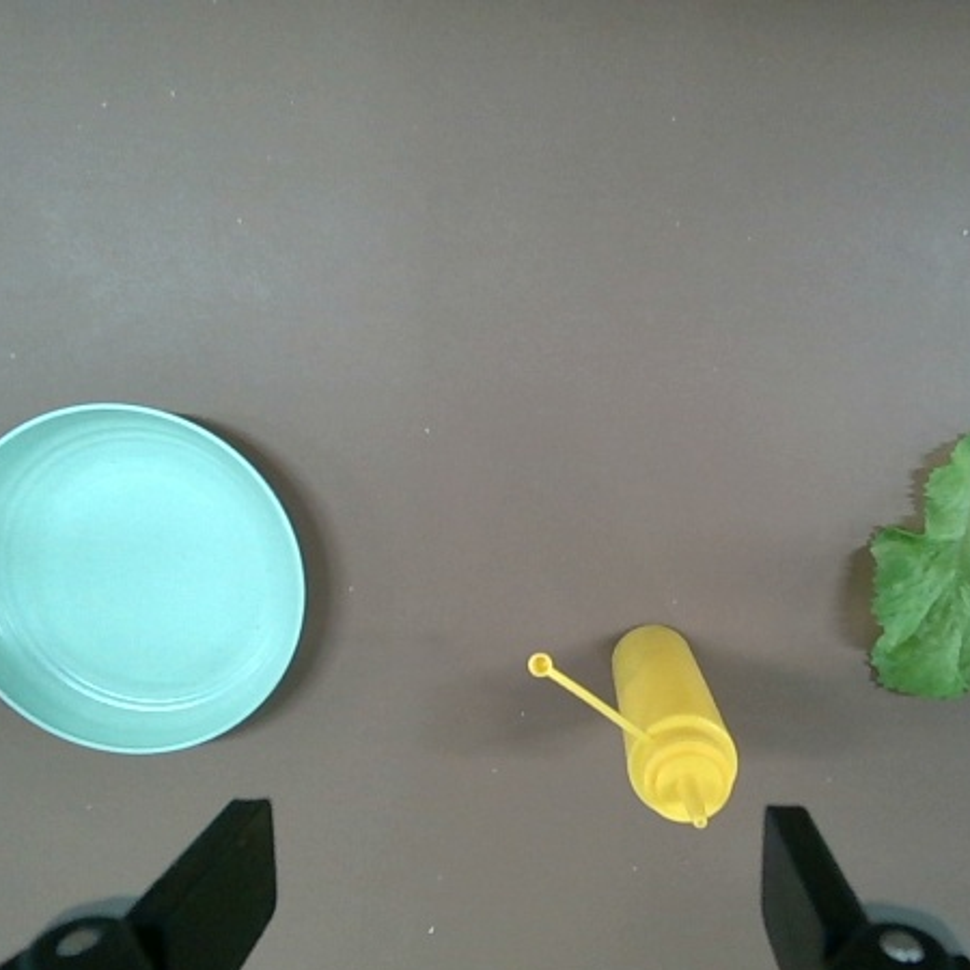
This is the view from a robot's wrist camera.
How far left or right of the fingertips is the leaf seen at (966, 587)?
A. left 23.6 cm
B. right 23.6 cm
Answer:
B
how much to nudge the hand left or right for the yellow bottle seen at (684, 759)
A. left 5.6 cm
B. right 5.6 cm
Answer:
B
Relative to the gripper, how far over to the left or right is the mint-green plate seen at (128, 591)?
A. right 24.7 cm
B. left 24.7 cm
Answer:
B
How far ahead along the tool axis is the leaf seen at (966, 587) from the TCP?
A. 31.3 cm
B. 15.1 cm
Answer:
A
